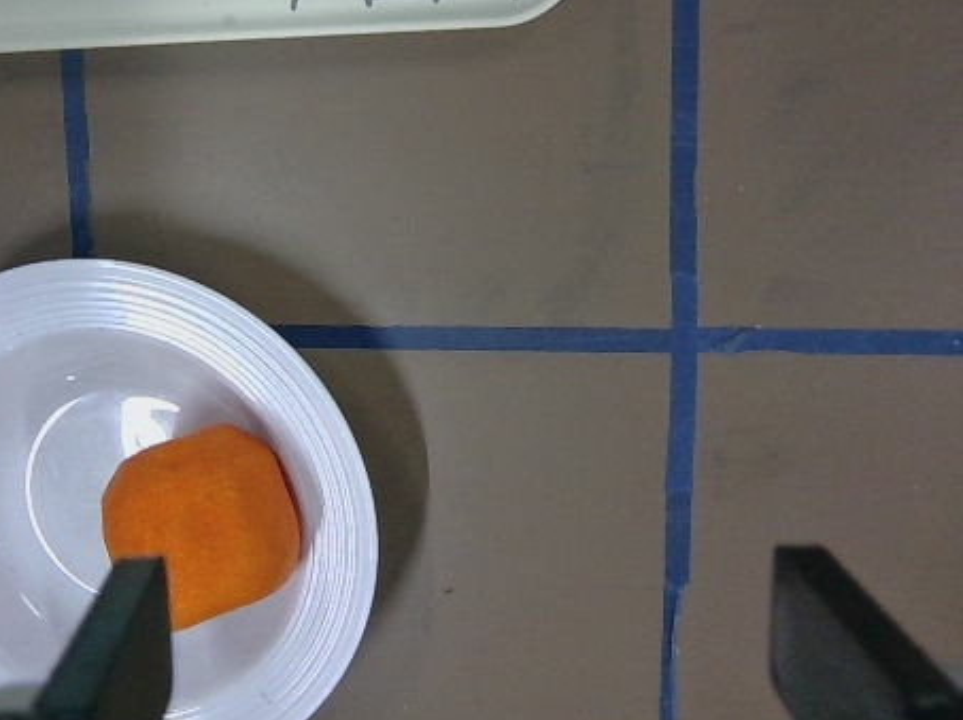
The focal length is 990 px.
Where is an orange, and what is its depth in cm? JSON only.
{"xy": [200, 502], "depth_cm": 36.4}
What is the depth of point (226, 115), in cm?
39.9
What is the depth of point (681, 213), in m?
0.381
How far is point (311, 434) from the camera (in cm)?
39.0
